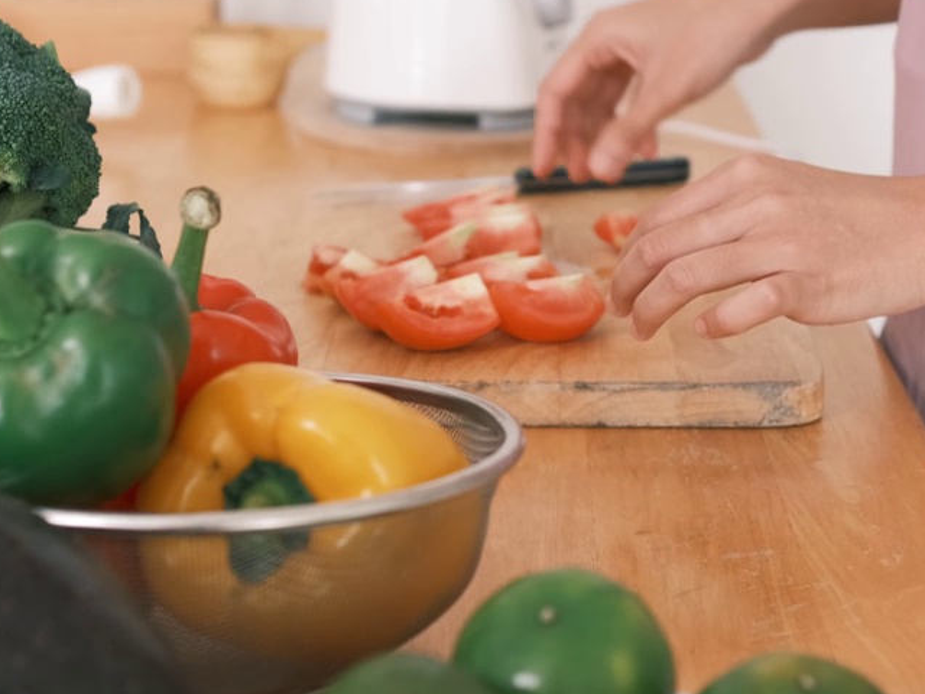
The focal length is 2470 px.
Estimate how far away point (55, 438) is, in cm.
61.4
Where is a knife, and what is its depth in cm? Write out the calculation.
Pixel: (515, 181)
Endpoints: (311, 198), (685, 174)
Size in the image = √((685 - 311)² + (198 - 174)²) = 375 px
Real size ≈ 21.0 cm
Distance from the camera = focal length · real size / size in the image = 2470 · 21.0 / 375 = 138.3 cm
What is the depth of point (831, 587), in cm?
79.6
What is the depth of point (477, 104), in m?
1.57
